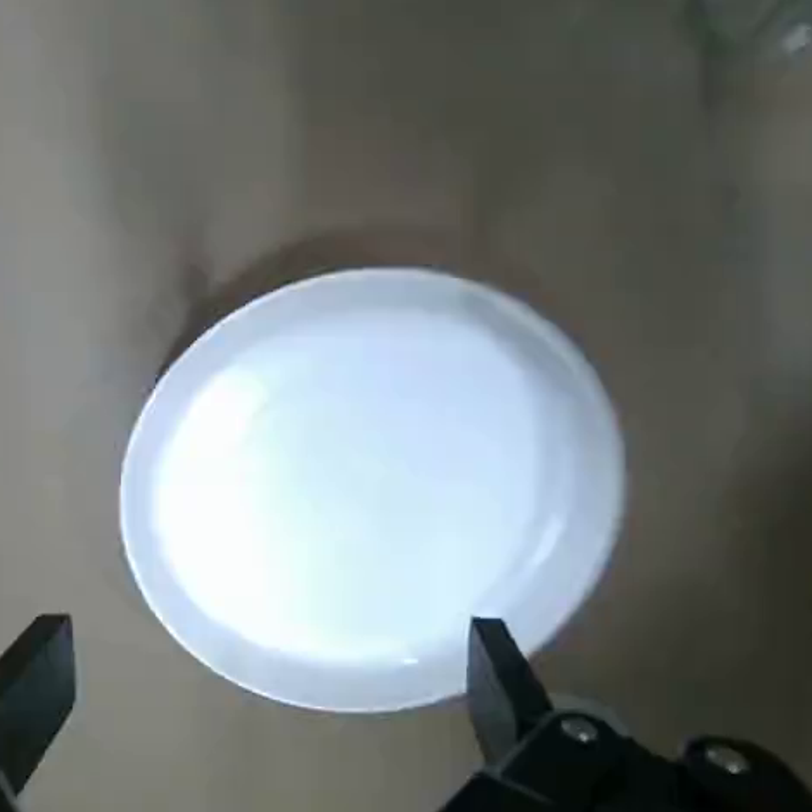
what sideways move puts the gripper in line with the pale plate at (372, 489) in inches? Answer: 1.2 in to the right
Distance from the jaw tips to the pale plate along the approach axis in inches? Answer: Roughly 4.4 in
